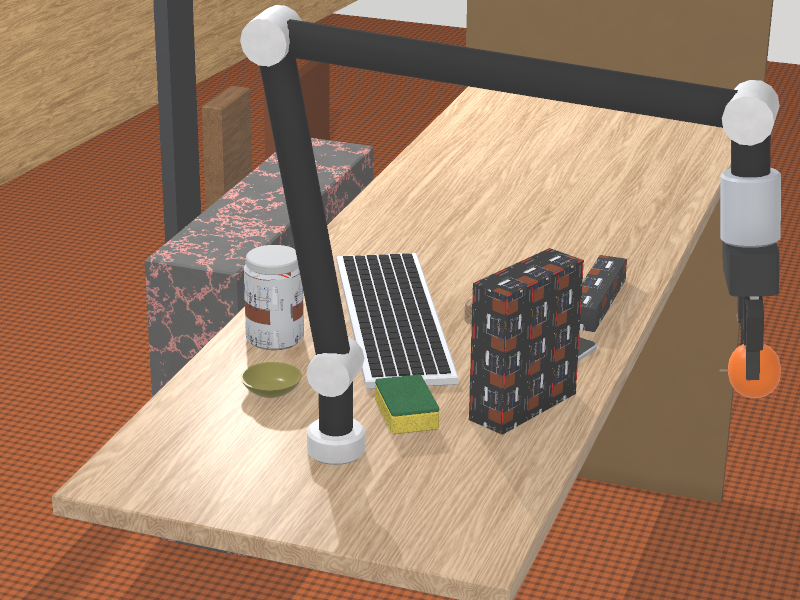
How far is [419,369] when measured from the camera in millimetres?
2494

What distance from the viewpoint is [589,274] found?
2742 mm

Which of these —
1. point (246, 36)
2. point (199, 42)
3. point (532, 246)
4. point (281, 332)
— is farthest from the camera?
point (199, 42)

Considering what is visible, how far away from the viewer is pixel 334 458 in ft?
7.48

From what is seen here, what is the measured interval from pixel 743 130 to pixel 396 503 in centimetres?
62.6

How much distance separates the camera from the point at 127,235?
521.4 centimetres

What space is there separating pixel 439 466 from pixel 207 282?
1252 mm

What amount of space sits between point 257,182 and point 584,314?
4.476 feet

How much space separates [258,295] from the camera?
254.2 cm

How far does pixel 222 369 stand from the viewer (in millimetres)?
2525

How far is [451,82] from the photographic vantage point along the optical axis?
205.9 centimetres

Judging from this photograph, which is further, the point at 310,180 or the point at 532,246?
the point at 532,246

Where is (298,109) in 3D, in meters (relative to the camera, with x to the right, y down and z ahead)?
(-0.121, -0.227, 2.121)

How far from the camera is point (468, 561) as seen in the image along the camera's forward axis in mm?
2089

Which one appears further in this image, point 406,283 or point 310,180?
point 406,283

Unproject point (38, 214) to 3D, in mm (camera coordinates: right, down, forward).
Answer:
(-1086, -257, 5352)

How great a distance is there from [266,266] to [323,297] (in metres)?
0.33
